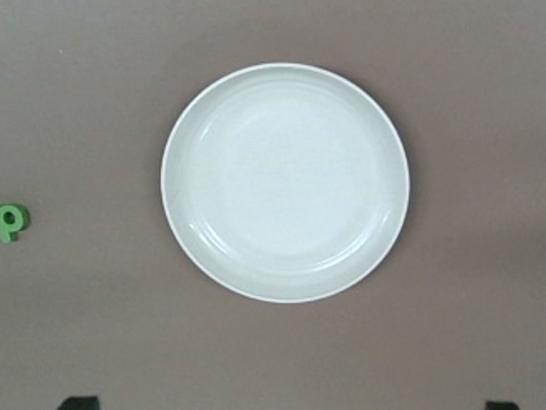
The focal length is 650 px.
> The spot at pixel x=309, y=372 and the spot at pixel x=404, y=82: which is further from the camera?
the spot at pixel x=309, y=372
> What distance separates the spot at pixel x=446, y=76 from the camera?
501mm
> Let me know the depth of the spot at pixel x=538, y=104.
498mm
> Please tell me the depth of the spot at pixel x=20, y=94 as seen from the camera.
546mm
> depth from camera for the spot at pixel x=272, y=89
514mm
